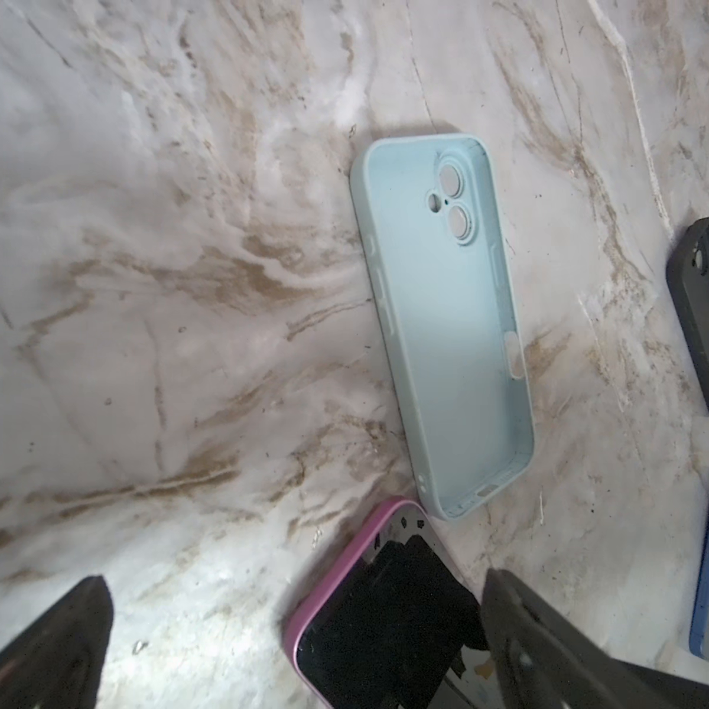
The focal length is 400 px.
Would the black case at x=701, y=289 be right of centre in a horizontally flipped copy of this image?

no

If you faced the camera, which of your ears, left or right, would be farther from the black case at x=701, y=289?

right

